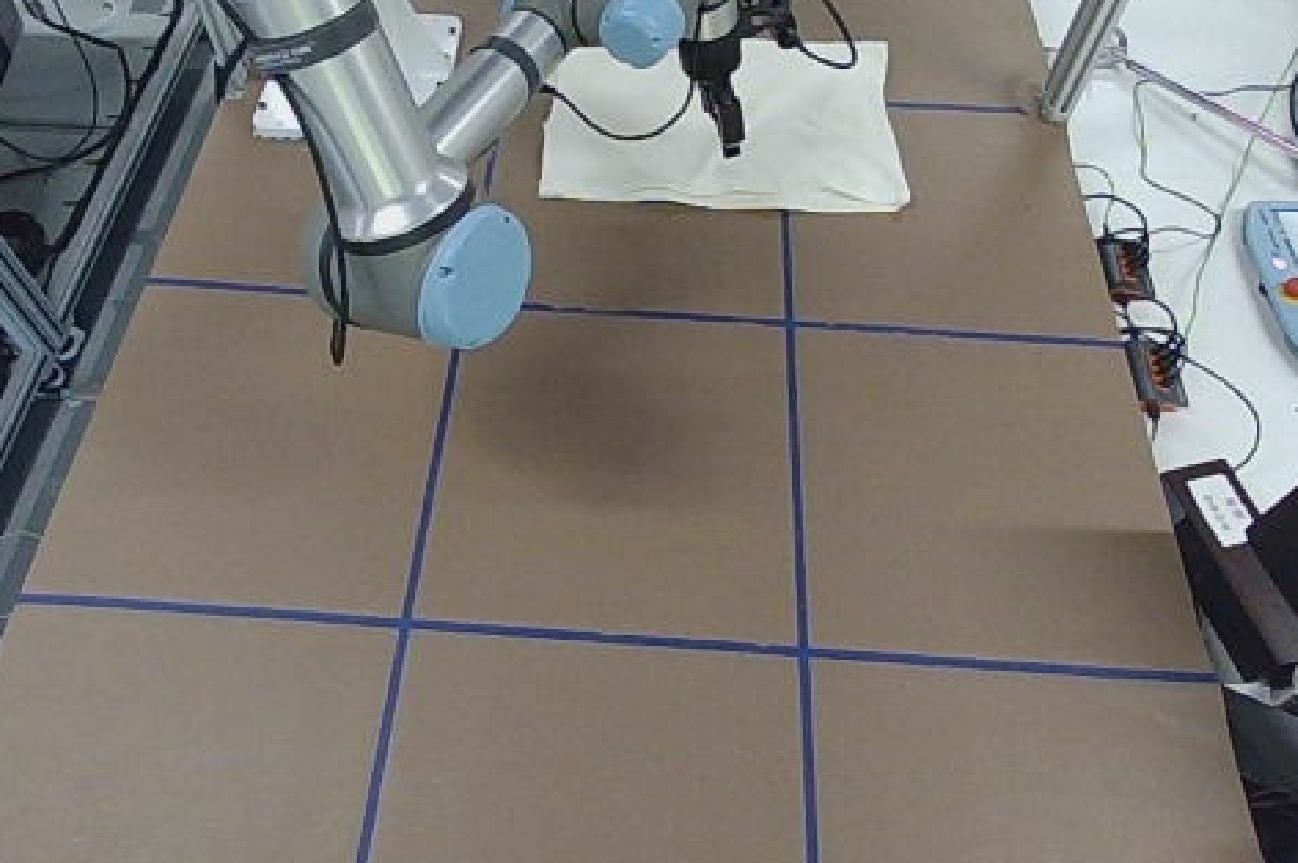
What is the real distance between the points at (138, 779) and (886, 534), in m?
0.769
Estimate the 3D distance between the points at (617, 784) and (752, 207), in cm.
73.5
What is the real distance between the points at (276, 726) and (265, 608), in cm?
12.0
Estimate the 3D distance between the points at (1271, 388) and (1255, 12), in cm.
81.1
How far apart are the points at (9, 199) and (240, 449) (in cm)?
157.5
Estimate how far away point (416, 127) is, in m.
0.754
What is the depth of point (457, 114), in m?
0.978
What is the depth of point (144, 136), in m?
2.466
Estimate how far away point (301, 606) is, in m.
1.030
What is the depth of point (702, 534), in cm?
107.7
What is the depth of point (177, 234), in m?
1.307
